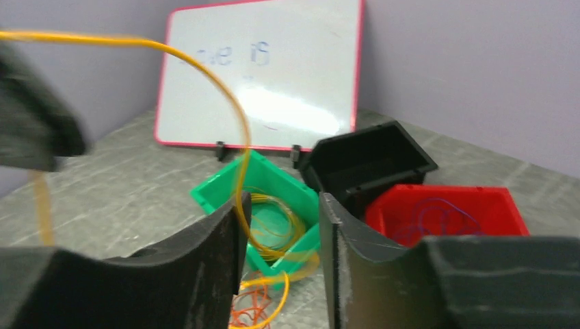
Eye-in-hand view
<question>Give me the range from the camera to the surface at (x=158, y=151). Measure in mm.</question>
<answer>628 millimeters</answer>
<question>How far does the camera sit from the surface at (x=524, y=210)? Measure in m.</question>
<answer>0.449 meters</answer>
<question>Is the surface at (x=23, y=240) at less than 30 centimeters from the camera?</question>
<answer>Nope</answer>
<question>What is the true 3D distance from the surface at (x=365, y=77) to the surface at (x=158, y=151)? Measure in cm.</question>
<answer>46.5 centimeters</answer>
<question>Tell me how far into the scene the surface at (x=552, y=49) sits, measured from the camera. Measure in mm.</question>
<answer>408 millimeters</answer>
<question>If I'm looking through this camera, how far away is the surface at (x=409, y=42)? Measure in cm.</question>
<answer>52.7 centimeters</answer>
